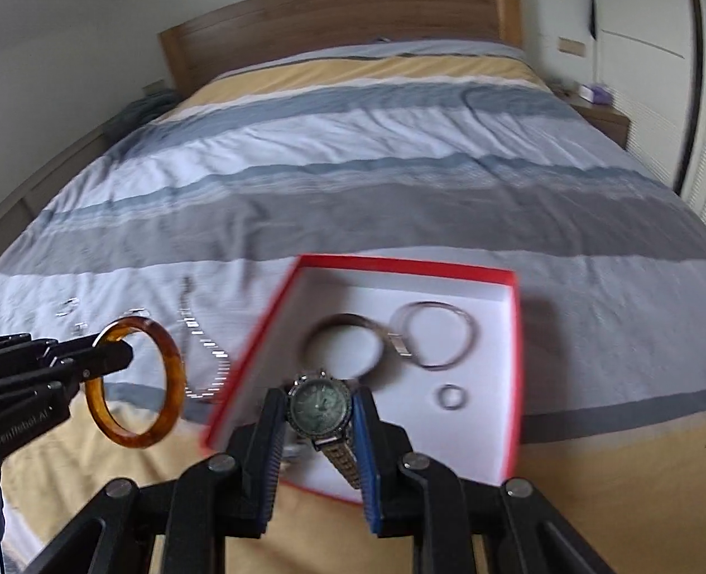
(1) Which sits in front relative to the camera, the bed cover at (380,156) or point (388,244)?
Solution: point (388,244)
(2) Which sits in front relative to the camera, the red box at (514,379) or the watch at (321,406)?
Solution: watch
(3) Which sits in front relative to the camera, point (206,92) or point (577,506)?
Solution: point (577,506)
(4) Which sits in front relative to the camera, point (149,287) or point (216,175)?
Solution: point (149,287)
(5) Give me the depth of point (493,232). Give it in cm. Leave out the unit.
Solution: 37.2
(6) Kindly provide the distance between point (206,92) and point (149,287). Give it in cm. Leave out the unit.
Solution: 125.1
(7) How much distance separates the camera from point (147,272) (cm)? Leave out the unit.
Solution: 40.7
